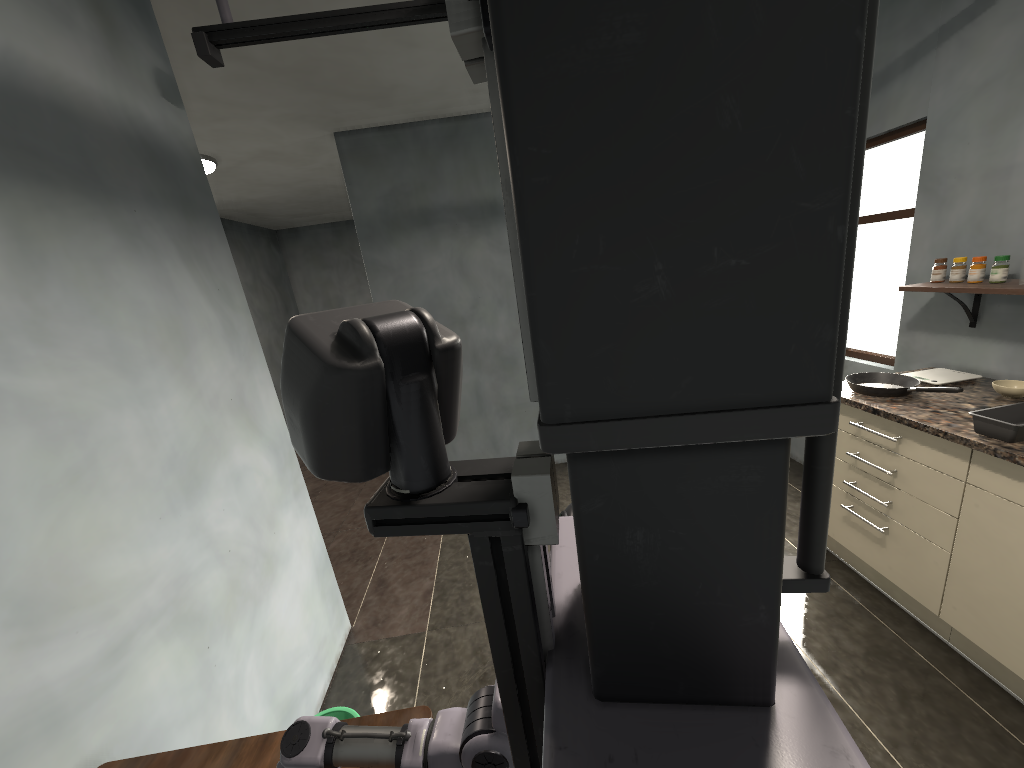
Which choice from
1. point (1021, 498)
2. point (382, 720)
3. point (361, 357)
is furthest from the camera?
point (1021, 498)

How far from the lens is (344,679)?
1736 millimetres

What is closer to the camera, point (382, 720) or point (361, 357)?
point (361, 357)

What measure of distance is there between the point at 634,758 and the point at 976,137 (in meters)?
2.620

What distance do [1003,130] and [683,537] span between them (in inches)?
98.52

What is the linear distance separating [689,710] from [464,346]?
2888 mm

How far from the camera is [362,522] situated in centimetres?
291.7

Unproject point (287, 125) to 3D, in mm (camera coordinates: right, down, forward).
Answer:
(-1395, -1606, 2405)

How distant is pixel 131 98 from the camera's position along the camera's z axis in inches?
45.33

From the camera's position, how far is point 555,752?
222 millimetres

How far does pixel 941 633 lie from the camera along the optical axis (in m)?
1.543

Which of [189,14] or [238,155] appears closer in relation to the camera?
[189,14]

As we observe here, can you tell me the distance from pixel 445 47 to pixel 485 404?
221.8 centimetres

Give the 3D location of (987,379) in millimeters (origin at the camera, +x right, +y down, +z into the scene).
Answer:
(2051, -19, 1669)

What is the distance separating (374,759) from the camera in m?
0.585

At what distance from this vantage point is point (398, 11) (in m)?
1.181

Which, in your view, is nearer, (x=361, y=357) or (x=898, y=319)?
(x=361, y=357)

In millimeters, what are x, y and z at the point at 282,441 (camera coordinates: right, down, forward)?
(-978, 245, 1650)

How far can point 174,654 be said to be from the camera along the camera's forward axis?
3.335 feet

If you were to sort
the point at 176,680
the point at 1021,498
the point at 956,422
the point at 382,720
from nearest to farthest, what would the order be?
the point at 382,720 → the point at 176,680 → the point at 1021,498 → the point at 956,422

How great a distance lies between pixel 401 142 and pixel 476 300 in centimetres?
116.2

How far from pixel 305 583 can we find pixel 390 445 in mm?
1809

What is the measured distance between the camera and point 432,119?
2.617 meters
